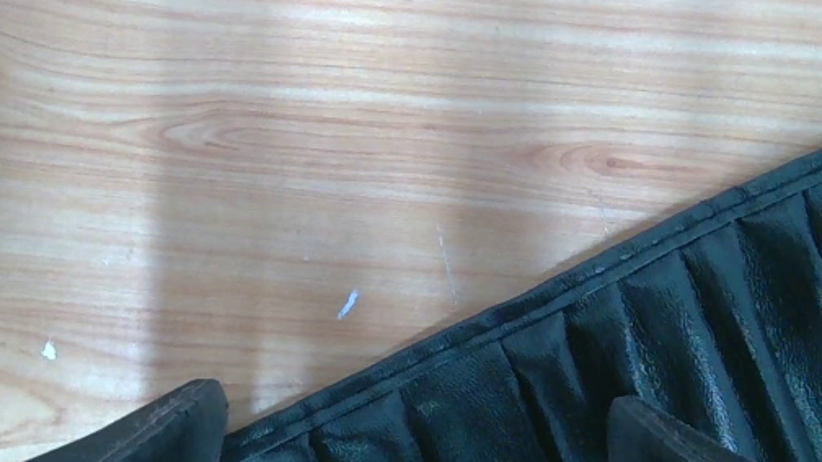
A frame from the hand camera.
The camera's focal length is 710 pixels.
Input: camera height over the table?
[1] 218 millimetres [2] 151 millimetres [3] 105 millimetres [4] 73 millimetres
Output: 2
